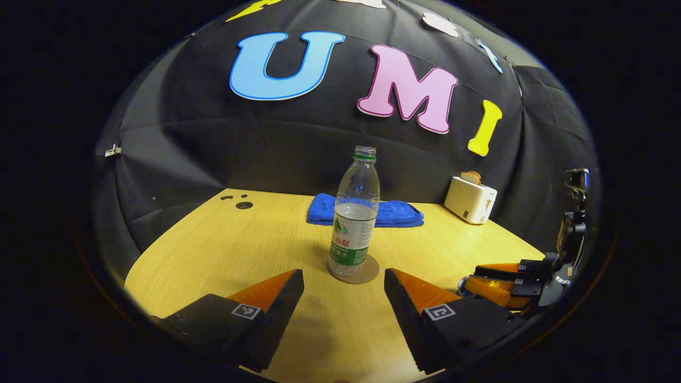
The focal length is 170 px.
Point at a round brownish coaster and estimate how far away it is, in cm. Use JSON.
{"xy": [367, 273], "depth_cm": 26.4}
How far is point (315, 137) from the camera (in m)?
0.447
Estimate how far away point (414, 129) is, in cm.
46.9
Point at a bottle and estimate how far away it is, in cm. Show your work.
Position in the image: (358, 197)
Edges: (334, 208), (376, 215)
Size in pixels = √((376 - 334)² + (215 - 208)²) = 43 px
Real size ≈ 5.7 cm
Depth = focal length × real size / size in pixels = 170 × 5.7 / 43 = 22.5 cm
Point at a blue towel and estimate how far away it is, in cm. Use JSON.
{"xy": [398, 214], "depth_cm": 48.0}
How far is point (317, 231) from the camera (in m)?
0.381
